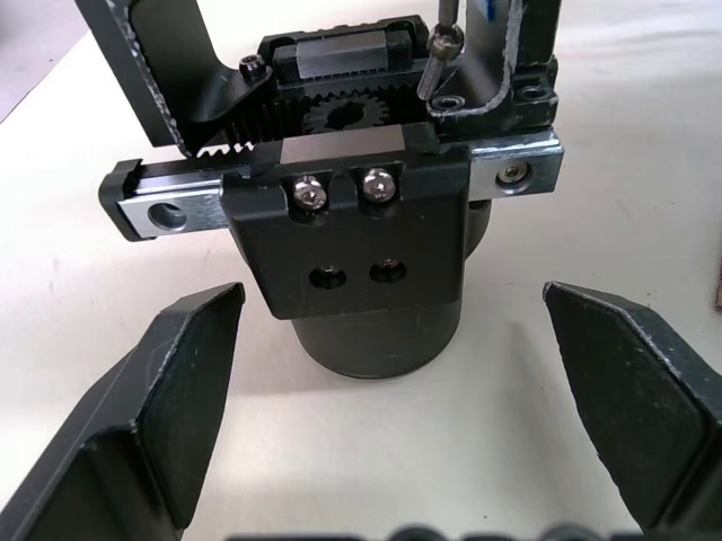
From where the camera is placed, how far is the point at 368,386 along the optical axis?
0.112m

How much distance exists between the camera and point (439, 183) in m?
0.065

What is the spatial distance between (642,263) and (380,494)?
3.65 inches

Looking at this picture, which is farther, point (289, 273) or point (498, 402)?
point (498, 402)

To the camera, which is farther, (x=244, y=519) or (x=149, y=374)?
(x=244, y=519)

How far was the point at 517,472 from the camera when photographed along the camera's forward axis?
9.3cm

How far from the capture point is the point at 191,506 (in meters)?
0.070

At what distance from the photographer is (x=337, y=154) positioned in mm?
67

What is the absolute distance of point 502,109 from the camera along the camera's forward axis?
6.9cm

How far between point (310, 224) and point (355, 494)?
0.201 feet

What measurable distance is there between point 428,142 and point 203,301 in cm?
5.0

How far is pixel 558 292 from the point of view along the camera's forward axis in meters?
0.096

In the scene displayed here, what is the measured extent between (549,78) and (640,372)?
4.9cm

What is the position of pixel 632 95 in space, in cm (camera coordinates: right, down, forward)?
(10.7, -7.1, 17.2)

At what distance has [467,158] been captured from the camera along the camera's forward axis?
0.214ft

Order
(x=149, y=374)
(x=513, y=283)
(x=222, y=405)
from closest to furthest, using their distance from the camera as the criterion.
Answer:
(x=149, y=374)
(x=222, y=405)
(x=513, y=283)

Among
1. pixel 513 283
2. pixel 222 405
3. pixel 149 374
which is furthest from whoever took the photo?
pixel 513 283

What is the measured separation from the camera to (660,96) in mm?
169

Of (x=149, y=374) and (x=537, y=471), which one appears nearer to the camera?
(x=149, y=374)

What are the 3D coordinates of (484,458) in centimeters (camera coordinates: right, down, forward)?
(2.7, 4.0, 9.6)

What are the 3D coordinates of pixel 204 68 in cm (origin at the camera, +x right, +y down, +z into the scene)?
(-2.9, -3.8, 8.1)

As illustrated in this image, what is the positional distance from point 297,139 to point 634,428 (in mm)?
71
